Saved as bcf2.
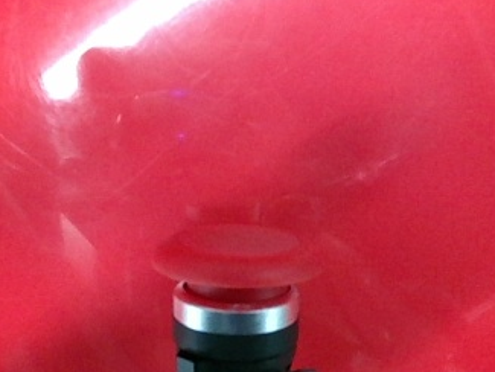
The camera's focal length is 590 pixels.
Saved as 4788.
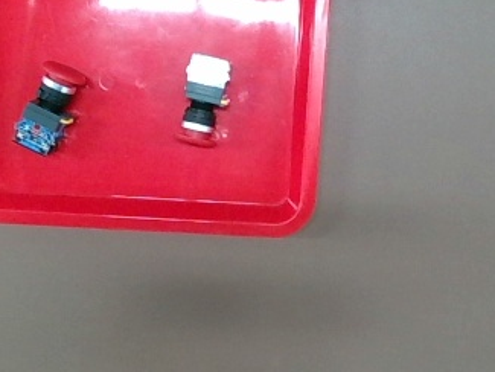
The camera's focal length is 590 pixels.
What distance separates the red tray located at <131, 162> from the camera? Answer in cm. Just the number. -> 56.2
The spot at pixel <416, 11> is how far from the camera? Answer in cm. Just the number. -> 53.6
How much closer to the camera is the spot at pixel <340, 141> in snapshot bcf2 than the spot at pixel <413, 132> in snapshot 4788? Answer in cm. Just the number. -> 37.6
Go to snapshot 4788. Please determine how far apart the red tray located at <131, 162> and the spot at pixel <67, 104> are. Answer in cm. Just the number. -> 7.7
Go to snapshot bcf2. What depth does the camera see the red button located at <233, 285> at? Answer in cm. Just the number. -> 12.5
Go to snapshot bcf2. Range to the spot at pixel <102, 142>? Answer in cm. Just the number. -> 17.3
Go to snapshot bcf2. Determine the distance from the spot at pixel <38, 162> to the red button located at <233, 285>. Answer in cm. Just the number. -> 8.0
